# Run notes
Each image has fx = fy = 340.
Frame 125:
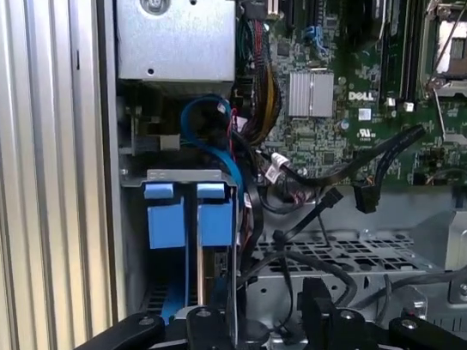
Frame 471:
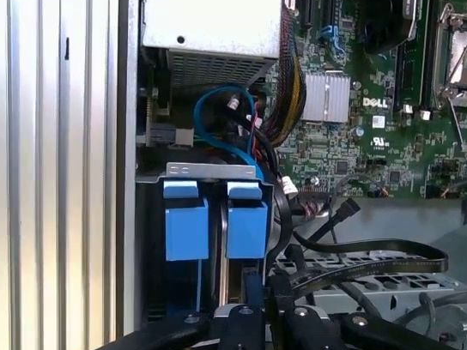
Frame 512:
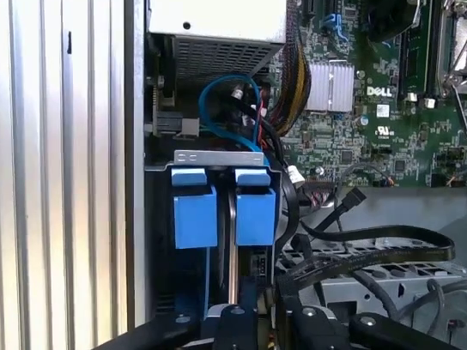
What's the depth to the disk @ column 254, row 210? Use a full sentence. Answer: Judging by eye, the disk @ column 254, row 210 is 17.0 centimetres from the camera.
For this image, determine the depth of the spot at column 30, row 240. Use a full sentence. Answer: Judging by eye, the spot at column 30, row 240 is 29.7 centimetres from the camera.
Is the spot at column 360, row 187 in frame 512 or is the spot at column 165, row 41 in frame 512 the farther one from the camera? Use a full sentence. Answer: Of the spot at column 360, row 187 in frame 512 and the spot at column 165, row 41 in frame 512, the one farther from the camera is the spot at column 360, row 187 in frame 512.
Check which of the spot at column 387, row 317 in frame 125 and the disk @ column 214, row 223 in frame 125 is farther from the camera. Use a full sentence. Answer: When the spot at column 387, row 317 in frame 125 and the disk @ column 214, row 223 in frame 125 are compared by camera distance, the farther is the spot at column 387, row 317 in frame 125.
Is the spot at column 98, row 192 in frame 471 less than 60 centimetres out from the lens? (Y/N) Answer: Y
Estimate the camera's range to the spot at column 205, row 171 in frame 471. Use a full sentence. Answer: The camera is separated from the spot at column 205, row 171 in frame 471 by 16.5 centimetres.
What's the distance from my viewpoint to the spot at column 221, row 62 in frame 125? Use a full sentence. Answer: Along the camera's viewing axis, the spot at column 221, row 62 in frame 125 is 18.6 centimetres out.
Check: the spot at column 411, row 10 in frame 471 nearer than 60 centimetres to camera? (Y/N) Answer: Y
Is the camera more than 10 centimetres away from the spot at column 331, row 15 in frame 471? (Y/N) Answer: Y
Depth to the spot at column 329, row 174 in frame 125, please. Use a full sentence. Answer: The depth of the spot at column 329, row 174 in frame 125 is 34.8 centimetres.
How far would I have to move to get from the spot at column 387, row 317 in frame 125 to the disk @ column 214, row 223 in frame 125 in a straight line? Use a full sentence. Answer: The actual distance between the spot at column 387, row 317 in frame 125 and the disk @ column 214, row 223 in frame 125 is close to 17.5 centimetres.
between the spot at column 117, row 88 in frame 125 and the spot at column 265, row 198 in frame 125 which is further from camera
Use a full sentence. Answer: Comparing the spot at column 117, row 88 in frame 125 with the spot at column 265, row 198 in frame 125, the object at greater depth is the spot at column 265, row 198 in frame 125.
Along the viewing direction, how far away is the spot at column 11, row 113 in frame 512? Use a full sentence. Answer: The camera sees the spot at column 11, row 113 in frame 512 at a depth of 28.7 centimetres.
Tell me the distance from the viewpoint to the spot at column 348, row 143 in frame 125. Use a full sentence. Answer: The range from the camera to the spot at column 348, row 143 in frame 125 is 34.9 centimetres.
